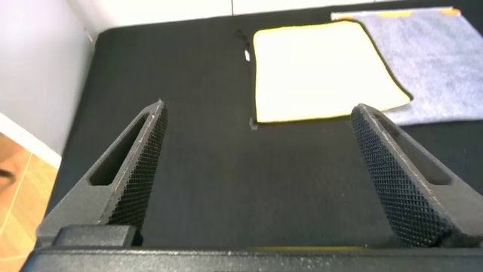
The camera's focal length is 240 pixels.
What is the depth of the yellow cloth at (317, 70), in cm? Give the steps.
Physical size ≈ 29.3 cm
Edges: (256, 77), (384, 64)
Size in pixels = √((384 − 256)² + (77 − 64)²) = 129 px
Depth = focal length × physical size / size in pixels = 240 × 29.3 / 129 = 54.5 cm
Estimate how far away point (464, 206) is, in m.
0.069
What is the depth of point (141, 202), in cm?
9.1
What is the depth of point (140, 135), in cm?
9.8
